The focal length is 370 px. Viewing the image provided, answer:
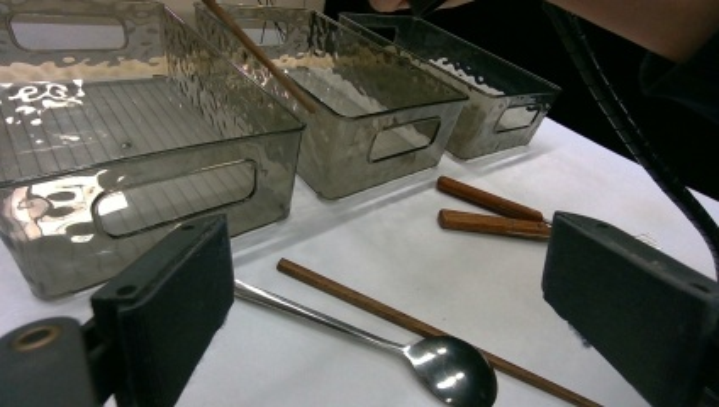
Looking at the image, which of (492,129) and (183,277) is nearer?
(183,277)

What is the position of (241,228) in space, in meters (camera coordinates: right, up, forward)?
(-0.078, -0.016, 0.242)

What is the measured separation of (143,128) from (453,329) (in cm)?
29.8

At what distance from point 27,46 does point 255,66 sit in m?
0.197

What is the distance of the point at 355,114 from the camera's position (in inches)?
17.01

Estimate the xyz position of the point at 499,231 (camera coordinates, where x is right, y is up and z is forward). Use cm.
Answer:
(11.6, -2.3, 30.6)

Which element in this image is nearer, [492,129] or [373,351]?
[373,351]

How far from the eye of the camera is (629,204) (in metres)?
0.411

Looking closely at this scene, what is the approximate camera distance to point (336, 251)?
256mm

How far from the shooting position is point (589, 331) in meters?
0.080

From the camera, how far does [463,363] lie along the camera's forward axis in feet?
0.668

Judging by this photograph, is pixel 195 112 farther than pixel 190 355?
Yes

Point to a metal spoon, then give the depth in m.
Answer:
(450, 370), 0.201 m

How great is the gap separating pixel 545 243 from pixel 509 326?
0.370 ft

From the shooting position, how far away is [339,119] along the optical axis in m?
0.248

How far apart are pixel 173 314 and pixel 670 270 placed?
8.8cm

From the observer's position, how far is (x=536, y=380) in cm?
20.7

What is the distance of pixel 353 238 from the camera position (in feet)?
0.888
